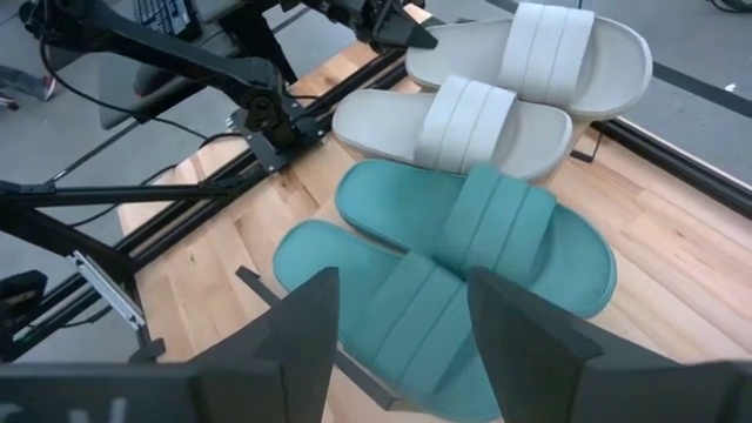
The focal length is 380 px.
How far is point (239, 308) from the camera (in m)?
0.574
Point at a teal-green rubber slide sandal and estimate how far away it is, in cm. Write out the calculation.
Position in the image: (405, 328)
Edges: (362, 363), (439, 267)
Size in pixels = √((439 - 362)² + (363 - 267)²) = 123 px
True size ≈ 9.1 cm
Distance from the camera = focal length × true size / size in pixels = 380 × 9.1 / 123 = 28.1 cm
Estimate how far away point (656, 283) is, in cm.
43.3
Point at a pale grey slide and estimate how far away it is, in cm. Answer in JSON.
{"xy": [450, 129], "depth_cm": 34.6}
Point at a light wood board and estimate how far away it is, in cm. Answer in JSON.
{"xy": [679, 239], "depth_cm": 45.1}
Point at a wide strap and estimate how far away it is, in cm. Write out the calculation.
Position in the image: (552, 28)
Edges: (506, 42), (581, 62)
Size in pixels = √((581 - 506)² + (62 - 42)²) = 78 px
True size ≈ 6.9 cm
Distance from the camera = focal length × true size / size in pixels = 380 × 6.9 / 78 = 33.6 cm
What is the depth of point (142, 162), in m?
2.250
